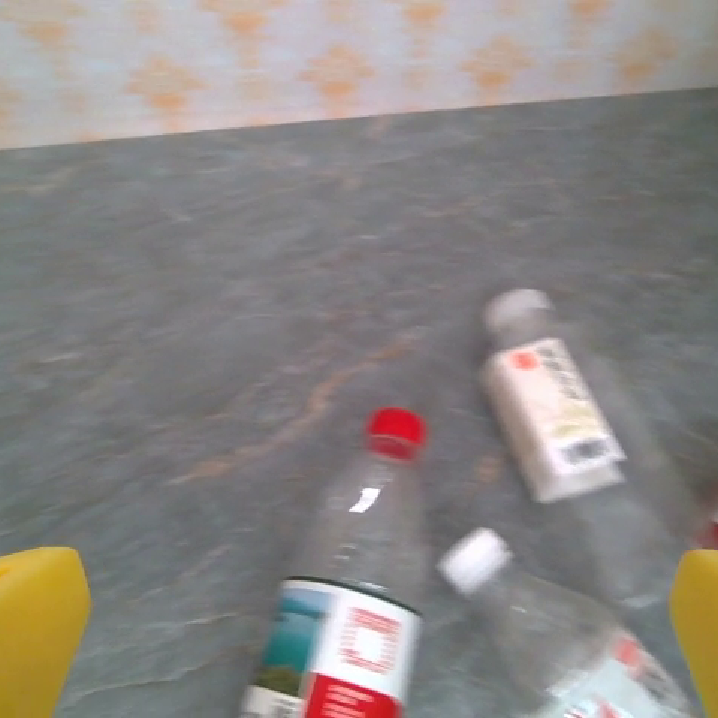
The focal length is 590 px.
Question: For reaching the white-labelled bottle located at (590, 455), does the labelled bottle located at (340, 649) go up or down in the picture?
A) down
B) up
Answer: B

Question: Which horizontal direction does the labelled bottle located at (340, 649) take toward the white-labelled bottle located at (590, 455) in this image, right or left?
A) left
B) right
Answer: B

